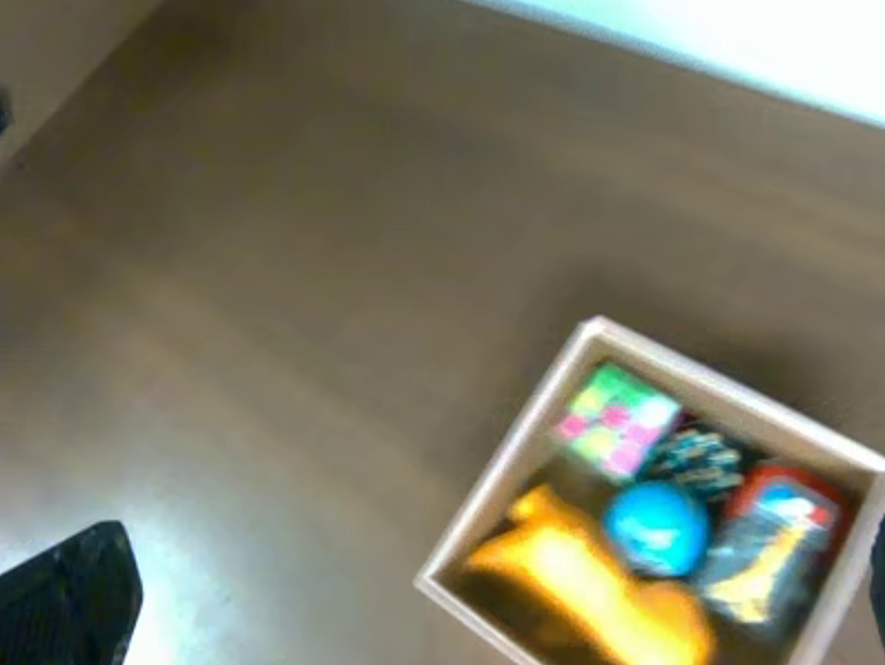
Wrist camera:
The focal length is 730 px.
Question: Tell me how wide the blue ball is. [centimeters] Leave out the unit.
Answer: 5.9

Question: Range to the blue ball? [centimeters] Leave out the unit.
Answer: 42.5

Question: How far does the camera sit from the container? [centimeters] Leave out the unit.
Answer: 42.6

Question: What's the range from the camera to the yellow toy? [centimeters] Leave out the unit.
Answer: 41.1

